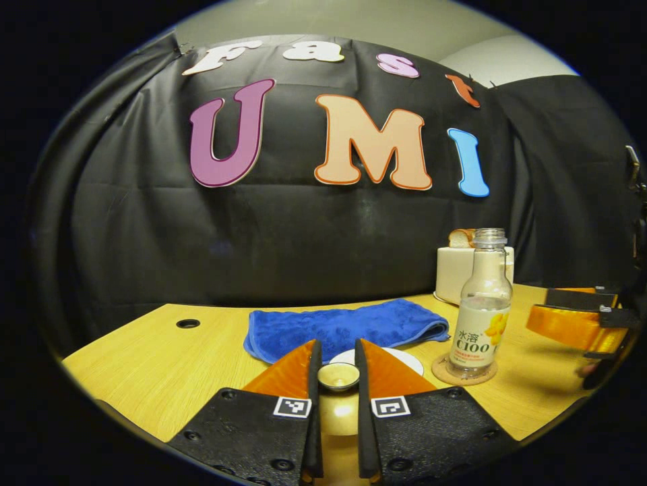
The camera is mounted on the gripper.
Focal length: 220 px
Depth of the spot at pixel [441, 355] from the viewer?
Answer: I'd estimate 22.3 centimeters.
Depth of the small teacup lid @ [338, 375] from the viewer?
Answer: I'd estimate 10.0 centimeters.
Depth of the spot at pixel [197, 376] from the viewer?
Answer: I'd estimate 18.2 centimeters.
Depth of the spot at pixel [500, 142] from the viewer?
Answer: I'd estimate 62.6 centimeters.
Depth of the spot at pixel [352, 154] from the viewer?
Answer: I'd estimate 50.5 centimeters.
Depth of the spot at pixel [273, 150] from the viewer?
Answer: I'd estimate 47.8 centimeters.
